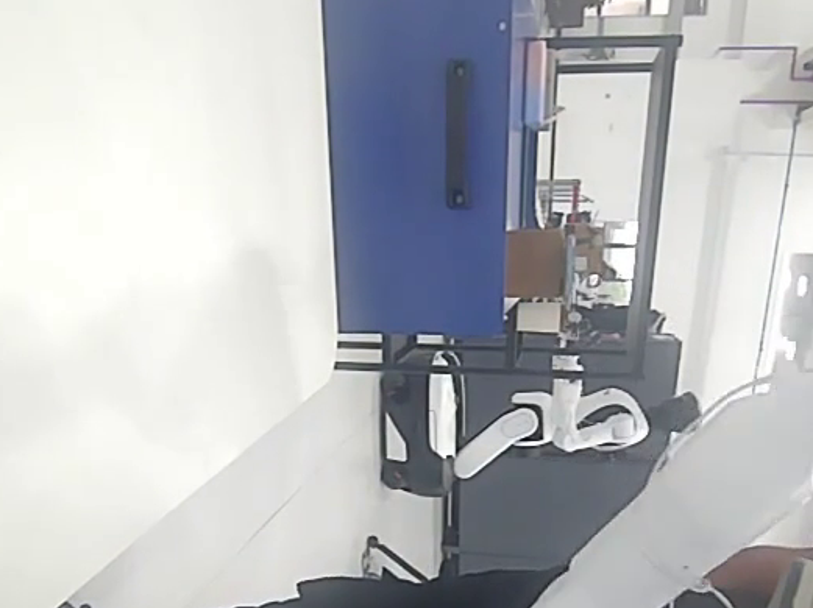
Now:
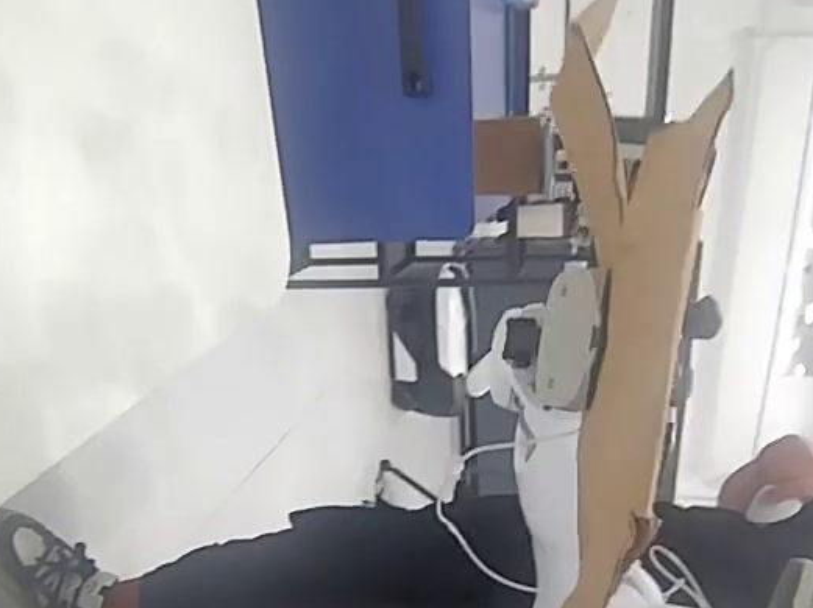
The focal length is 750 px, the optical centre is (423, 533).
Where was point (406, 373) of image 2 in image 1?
[396, 453]
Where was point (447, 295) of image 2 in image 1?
[439, 381]
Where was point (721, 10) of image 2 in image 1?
[699, 129]
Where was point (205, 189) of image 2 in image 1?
[279, 284]
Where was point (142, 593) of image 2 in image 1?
out of view
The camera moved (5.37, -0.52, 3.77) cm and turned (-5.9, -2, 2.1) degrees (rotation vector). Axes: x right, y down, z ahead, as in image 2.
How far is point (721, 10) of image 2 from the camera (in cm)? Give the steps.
Same point in image 1: (699, 129)
Lens distortion: too large to triangulate
Depth ≈ 597.0 cm
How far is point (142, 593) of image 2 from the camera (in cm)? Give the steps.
Same point in image 1: out of view, so can't triangulate
Depth ≈ 125.3 cm
